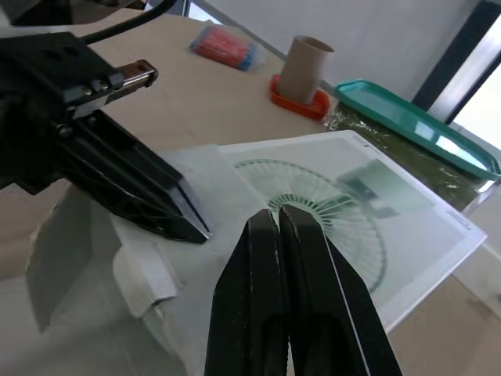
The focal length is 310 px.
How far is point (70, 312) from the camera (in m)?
0.18
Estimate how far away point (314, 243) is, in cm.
7.2
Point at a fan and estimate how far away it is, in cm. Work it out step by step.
Location: (282, 182)
Edges: (251, 160), (387, 263)
Span in pixels = sqrt((387 - 251)^2 + (263 - 160)^2) = 171 px
True span: about 10.4 cm
Distance from the camera = focal length * true span / span in pixels = 310 * 10.4 / 171 = 18.9 cm
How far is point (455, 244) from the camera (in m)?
0.20
